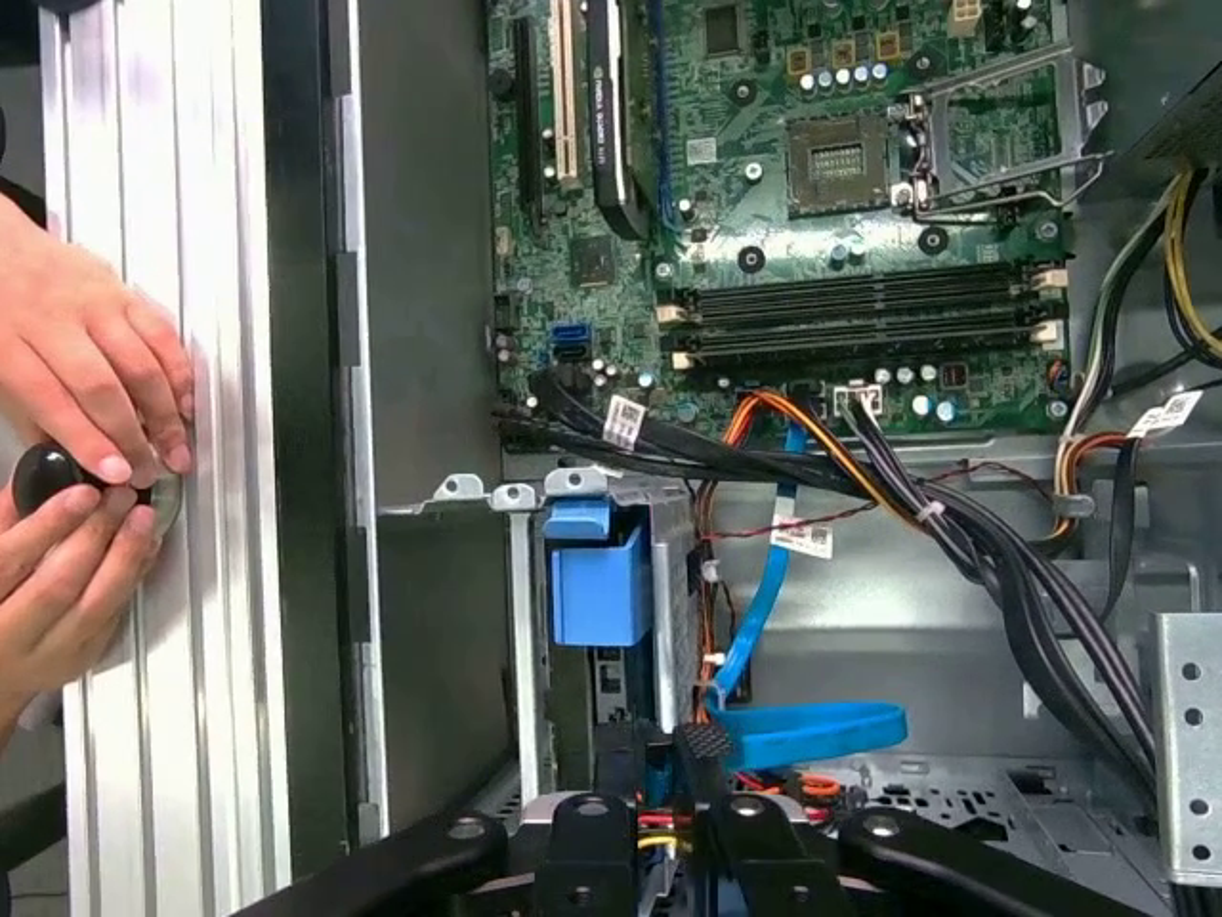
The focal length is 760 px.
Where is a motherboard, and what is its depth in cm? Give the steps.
Location: (739, 205)
Edges: (495, 217), (1068, 217)
Span in pixels = 1068 - 495 = 573 px
Actual span: about 24.6 cm
Depth = focal length * actual span / span in pixels = 760 * 24.6 / 573 = 32.6 cm
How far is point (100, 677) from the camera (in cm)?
43.8
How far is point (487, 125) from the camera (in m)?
0.360
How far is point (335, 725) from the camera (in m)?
0.203
